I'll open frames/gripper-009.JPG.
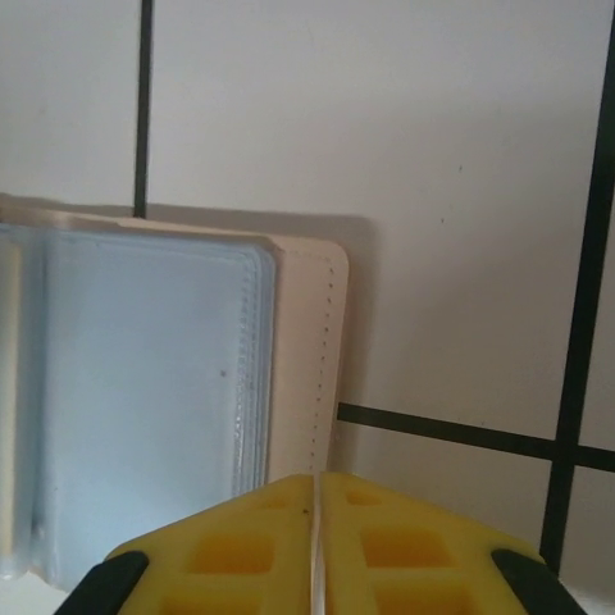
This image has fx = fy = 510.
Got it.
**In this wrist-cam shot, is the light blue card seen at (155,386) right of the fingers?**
nope

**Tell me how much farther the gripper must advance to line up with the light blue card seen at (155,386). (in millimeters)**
~30 mm

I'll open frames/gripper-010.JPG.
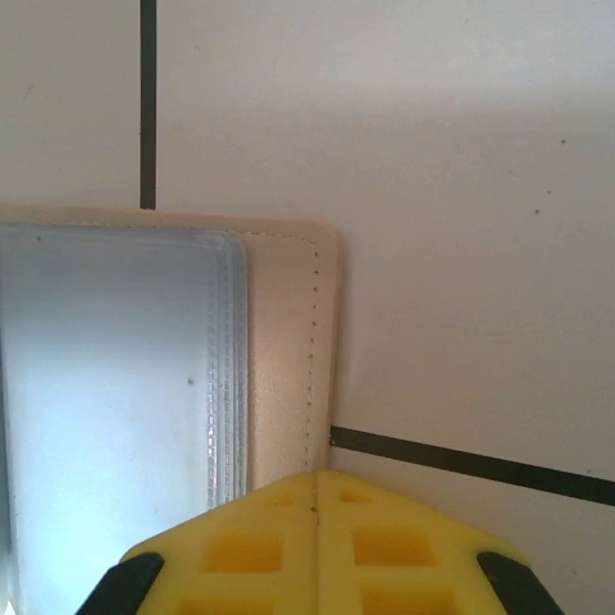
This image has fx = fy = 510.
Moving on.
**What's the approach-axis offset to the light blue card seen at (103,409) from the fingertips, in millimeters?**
~17 mm

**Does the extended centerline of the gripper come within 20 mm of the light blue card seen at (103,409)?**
nope

